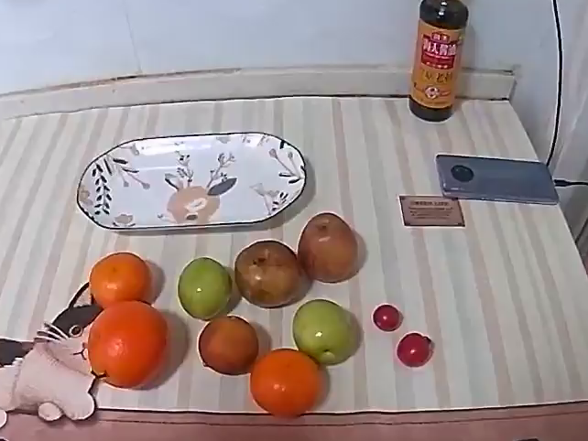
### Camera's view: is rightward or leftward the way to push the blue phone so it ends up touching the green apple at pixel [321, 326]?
Leftward.

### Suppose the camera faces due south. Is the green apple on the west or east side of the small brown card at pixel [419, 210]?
East.

